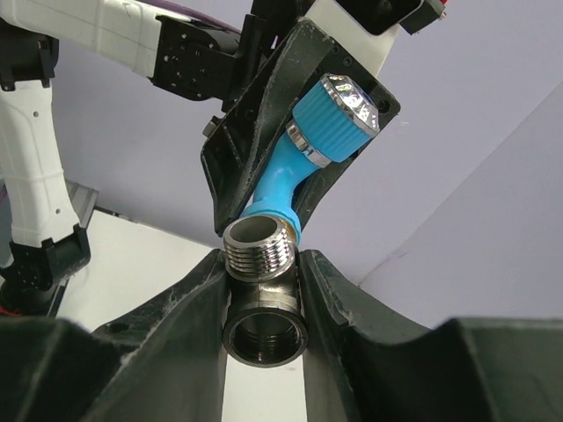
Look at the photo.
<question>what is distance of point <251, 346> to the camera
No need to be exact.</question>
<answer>It's roughly 12 cm from the lens.</answer>
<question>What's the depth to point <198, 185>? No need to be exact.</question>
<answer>That's 81 cm.</answer>
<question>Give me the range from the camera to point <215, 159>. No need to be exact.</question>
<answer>I'd estimate 22 cm.</answer>
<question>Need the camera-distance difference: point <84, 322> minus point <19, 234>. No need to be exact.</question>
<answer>Depth difference is 12 cm.</answer>
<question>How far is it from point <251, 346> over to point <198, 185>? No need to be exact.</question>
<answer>Approximately 72 cm.</answer>
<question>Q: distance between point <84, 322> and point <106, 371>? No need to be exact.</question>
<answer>About 62 cm, straight-line.</answer>
